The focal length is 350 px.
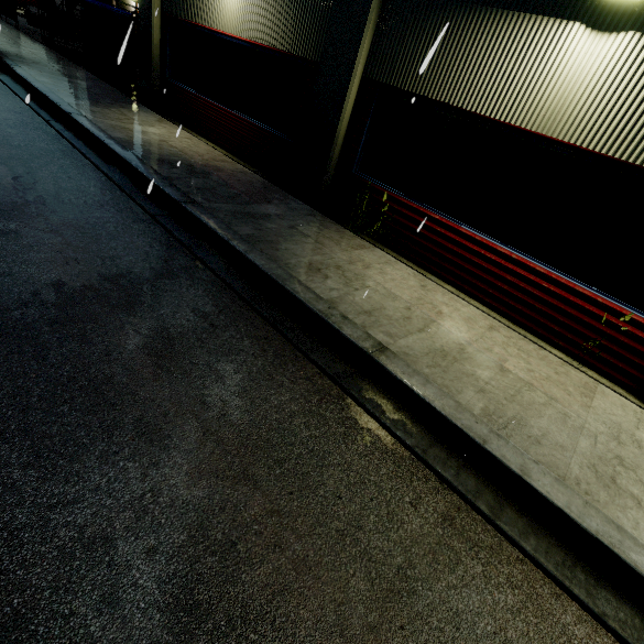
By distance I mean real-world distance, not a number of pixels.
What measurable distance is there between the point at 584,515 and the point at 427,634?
5.43ft

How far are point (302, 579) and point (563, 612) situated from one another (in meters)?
1.87

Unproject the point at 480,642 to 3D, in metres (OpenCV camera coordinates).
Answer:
(0.97, 1.96, 2.08)

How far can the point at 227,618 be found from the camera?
1.85 metres

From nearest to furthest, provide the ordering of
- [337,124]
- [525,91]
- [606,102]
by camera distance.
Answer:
[606,102], [525,91], [337,124]

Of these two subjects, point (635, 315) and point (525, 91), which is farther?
point (525, 91)

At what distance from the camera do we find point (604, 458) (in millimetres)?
3456

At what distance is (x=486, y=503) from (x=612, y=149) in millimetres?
4807

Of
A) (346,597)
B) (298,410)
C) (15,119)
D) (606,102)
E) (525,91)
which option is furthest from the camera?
(15,119)

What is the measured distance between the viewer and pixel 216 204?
6148 mm

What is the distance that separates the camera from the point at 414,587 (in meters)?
2.24

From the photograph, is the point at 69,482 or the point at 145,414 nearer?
the point at 69,482

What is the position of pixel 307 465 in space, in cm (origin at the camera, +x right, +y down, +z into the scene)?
(-11, 114, 276)

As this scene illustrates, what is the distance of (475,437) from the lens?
10.3ft

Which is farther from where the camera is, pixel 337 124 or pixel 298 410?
pixel 337 124

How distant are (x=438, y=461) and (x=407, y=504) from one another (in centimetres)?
54

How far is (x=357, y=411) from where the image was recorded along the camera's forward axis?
3403mm

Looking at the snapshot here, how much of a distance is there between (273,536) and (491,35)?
6919mm

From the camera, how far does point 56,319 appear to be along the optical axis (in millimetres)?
3283

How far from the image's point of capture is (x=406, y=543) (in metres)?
2.46

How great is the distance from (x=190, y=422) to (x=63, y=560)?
1096 mm

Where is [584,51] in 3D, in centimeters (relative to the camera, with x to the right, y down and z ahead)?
(338, -348, 461)

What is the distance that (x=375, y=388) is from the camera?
12.0ft
